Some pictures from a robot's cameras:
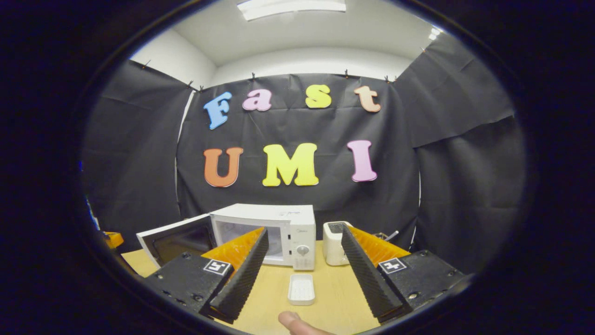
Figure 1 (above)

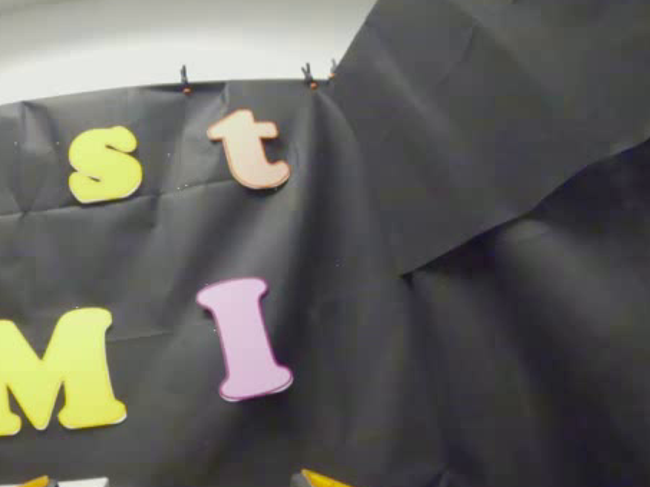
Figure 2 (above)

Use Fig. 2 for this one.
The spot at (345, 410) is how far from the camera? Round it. approx. 101 cm
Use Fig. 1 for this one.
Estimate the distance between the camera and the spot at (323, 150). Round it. approx. 95 cm
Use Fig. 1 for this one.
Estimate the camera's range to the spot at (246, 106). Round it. approx. 100 cm
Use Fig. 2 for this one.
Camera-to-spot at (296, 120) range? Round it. approx. 135 cm
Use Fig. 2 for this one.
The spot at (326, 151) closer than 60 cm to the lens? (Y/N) N
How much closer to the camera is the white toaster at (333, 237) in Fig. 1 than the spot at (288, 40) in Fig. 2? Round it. 114 cm
